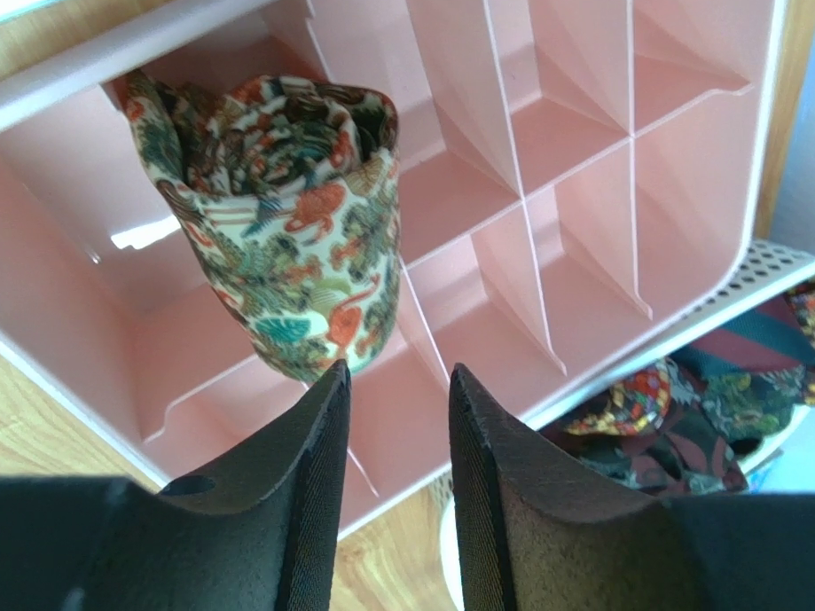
How far must the arm move sideways so the gripper is aligned with the pink divided tray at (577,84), in centimetres? Roughly is fine. Write numbers in words.
Answer: Eight centimetres right.
find the forward offset of the pink divided tray from the fingertips along the tool axis
(Unit: centimetres) Roughly is fine. Write numbers in words.
Answer: Seventeen centimetres.
